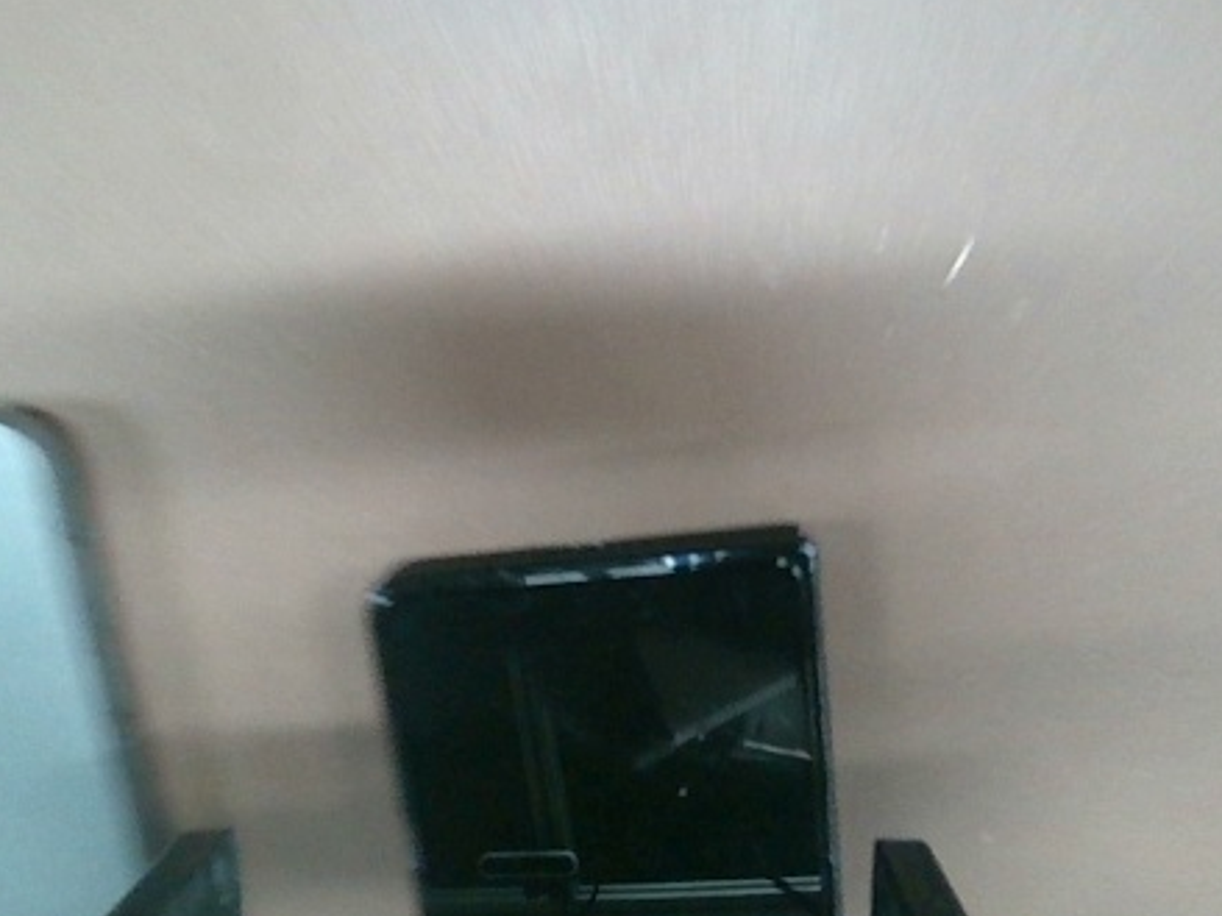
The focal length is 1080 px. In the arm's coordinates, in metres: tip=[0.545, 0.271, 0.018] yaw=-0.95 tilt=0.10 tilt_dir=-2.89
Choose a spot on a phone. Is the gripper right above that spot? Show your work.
Phone: at (608, 817)
Spot straight below the gripper: (573, 831)
Offset right in the picture ≈ 0.006 m
Offset up in the picture ≈ 0.003 m
Picture right, in the arm's axes = (cos(yaw), sin(yaw)) = (cos(-0.95), sin(-0.95)) = (0.582, -0.813)
Picture up, in the arm's axes = (-sin(yaw), cos(yaw)) = (0.813, 0.582)
Move = offset right × picture right + offset up × picture up = 0.006 × (0.582, -0.813) + 0.003 × (0.813, 0.582) = (0.006, -0.003) m
Goal = tip + move = (0.545, 0.271) + (0.006, -0.003) = (0.551, 0.268) m
Length of the move = √(0.006² + (-0.003)²) = 0.007 m
Lined up (within 0.02 m)? 0.007 < 0.02, so yes
